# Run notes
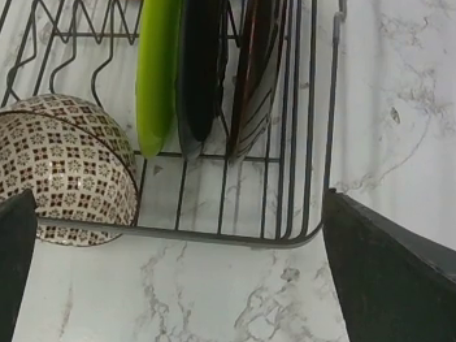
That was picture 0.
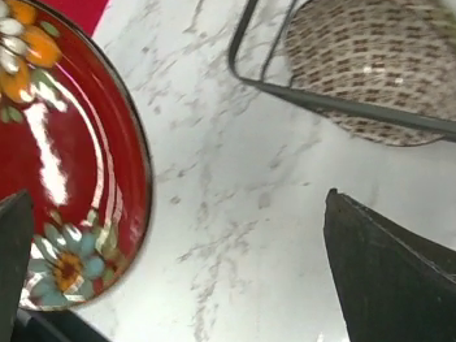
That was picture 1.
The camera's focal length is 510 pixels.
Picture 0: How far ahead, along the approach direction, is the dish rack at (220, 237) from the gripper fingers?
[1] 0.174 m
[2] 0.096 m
[2] 0.096 m
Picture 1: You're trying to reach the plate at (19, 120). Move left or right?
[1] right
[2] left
[2] left
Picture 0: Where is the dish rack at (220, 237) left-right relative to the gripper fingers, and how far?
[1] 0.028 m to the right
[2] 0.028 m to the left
[1] 0.028 m to the right
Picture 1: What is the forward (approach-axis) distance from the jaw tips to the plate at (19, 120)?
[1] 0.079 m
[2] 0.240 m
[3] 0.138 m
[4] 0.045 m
[1] 0.079 m
